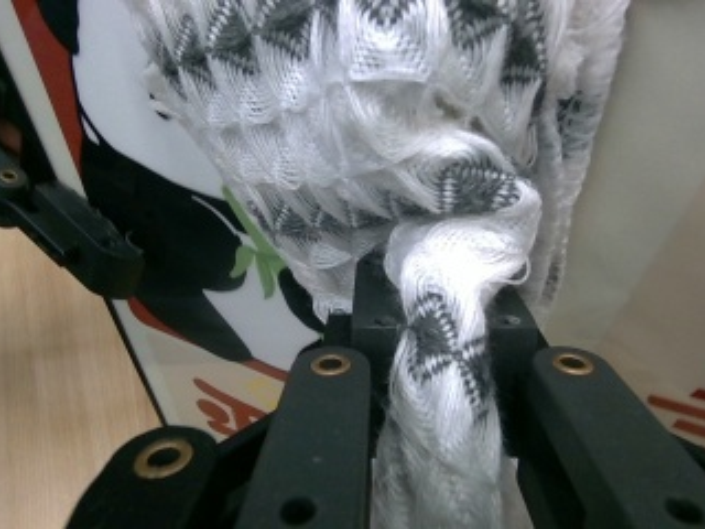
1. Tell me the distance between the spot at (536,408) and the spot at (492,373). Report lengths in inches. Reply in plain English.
The distance of the spot at (536,408) from the spot at (492,373) is about 0.4 inches.
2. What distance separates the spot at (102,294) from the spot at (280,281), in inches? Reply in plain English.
The actual distance between the spot at (102,294) and the spot at (280,281) is close to 2.6 inches.
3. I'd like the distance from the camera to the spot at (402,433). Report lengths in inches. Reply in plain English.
The spot at (402,433) sits 3.0 inches from the camera.
